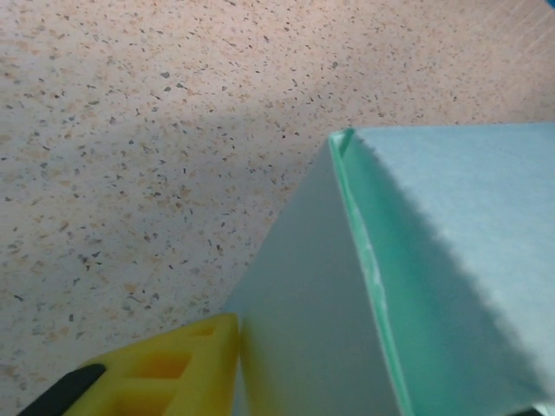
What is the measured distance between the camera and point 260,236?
0.149 meters

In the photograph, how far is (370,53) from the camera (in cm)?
23.8

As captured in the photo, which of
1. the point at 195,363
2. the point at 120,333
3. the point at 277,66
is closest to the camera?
the point at 195,363

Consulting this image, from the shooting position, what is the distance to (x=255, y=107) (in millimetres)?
179

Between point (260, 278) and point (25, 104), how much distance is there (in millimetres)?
124

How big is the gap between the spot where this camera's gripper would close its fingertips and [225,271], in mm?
50

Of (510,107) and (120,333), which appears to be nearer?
(120,333)

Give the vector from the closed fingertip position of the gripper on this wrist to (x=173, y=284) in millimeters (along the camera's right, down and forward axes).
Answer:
(-41, -5, 35)

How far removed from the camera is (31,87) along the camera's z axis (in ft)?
0.462

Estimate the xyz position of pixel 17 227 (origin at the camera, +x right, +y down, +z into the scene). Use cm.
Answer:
(-9.2, 0.7, 11.8)

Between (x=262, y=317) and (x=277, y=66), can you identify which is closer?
(x=262, y=317)

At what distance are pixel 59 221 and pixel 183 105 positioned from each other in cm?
7.7

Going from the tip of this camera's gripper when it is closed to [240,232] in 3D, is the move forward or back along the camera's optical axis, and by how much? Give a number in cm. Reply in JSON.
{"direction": "forward", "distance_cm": 5.4}

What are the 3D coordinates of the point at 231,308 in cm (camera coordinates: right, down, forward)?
(-1.6, 3.5, 11.6)

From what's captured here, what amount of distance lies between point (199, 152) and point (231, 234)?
4.2cm

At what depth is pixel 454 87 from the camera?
0.847 ft

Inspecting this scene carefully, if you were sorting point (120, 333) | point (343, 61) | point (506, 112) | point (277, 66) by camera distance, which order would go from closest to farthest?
point (120, 333) → point (277, 66) → point (343, 61) → point (506, 112)

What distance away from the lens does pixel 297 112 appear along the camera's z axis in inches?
7.43

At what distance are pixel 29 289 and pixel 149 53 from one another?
0.401 ft

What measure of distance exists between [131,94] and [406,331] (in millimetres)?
154

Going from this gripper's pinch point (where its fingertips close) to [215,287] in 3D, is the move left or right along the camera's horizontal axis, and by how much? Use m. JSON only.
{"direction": "left", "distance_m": 0.026}

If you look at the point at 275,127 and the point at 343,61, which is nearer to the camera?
the point at 275,127

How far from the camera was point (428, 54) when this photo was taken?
0.266m

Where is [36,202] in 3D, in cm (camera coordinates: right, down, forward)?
(-8.9, -0.2, 12.3)

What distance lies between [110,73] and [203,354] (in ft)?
0.470

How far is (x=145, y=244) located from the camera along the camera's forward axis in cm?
13.1

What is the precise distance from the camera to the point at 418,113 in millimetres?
227
